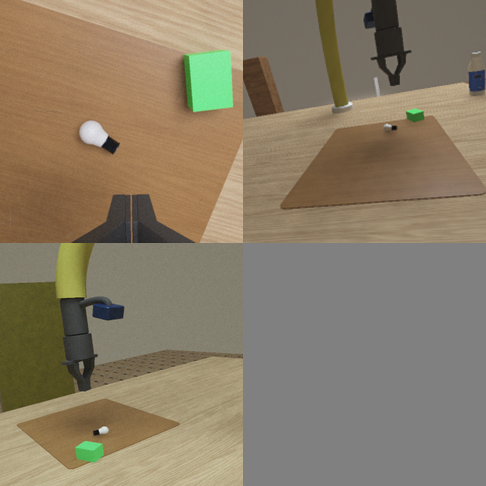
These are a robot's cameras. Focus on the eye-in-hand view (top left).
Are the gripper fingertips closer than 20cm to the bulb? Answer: yes
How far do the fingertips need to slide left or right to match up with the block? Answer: right: 5.7cm
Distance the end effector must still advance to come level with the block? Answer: 8.8cm
